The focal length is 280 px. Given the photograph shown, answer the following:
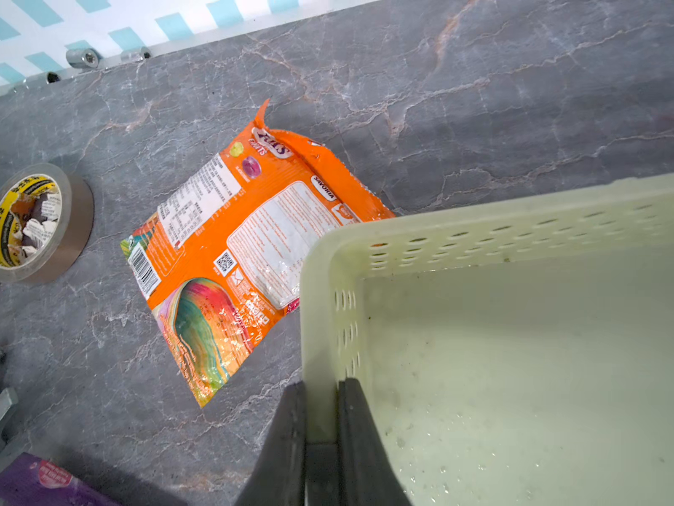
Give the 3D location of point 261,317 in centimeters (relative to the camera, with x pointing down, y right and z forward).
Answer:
(3.6, -4.5, 16.8)

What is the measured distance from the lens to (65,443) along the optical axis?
20.4 cm

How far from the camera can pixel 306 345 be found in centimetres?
9.4

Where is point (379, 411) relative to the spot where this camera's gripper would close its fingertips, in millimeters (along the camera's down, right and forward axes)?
(36, 29, 69)

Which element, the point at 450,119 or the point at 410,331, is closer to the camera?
the point at 410,331

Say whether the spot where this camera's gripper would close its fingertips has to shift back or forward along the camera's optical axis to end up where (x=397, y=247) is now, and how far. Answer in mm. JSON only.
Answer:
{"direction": "forward", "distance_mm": 20}

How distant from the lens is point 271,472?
0.199ft

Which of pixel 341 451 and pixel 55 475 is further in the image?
pixel 55 475

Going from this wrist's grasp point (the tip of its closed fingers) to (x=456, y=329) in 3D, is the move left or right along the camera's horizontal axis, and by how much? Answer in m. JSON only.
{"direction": "right", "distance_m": 0.072}

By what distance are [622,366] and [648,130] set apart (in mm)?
132

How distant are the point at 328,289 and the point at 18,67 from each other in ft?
1.63

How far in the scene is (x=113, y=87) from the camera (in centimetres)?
27.0

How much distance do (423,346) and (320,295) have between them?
9.6 cm

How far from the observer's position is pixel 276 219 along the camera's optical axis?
0.569ft

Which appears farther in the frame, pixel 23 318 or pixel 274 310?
pixel 23 318

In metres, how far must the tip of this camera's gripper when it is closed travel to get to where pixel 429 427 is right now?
0.09

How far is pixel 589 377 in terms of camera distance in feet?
0.50

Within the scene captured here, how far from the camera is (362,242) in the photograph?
0.345 feet

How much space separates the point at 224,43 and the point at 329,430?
0.30 m

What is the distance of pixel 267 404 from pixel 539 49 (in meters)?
0.29

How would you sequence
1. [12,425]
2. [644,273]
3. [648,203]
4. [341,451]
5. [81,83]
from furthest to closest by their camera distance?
[81,83] > [12,425] > [644,273] > [648,203] > [341,451]

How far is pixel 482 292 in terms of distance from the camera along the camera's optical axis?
16.8cm

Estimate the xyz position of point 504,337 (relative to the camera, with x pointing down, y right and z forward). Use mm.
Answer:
(43, 92, 162)

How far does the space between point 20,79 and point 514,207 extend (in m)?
0.55

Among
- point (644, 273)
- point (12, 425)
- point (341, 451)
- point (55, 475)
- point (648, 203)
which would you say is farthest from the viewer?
point (12, 425)

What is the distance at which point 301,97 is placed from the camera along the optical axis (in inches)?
8.93

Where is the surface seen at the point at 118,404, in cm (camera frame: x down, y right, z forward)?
(10.4, -16.2, 20.3)
